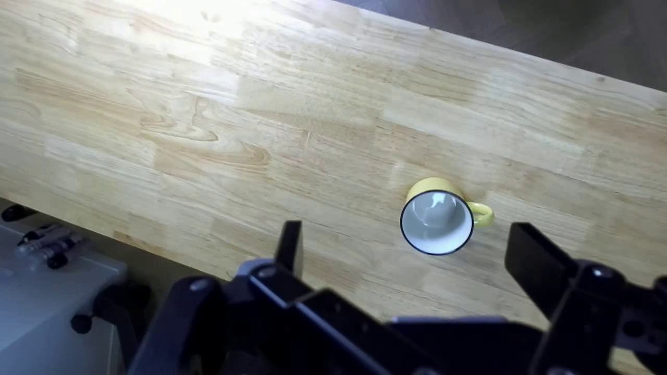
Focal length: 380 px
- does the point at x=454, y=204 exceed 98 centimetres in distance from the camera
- No.
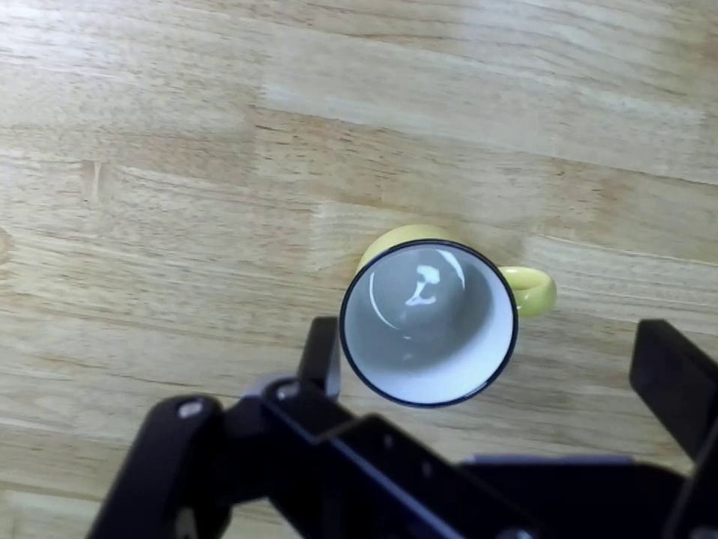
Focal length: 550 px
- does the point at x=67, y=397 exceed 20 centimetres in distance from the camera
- Yes.
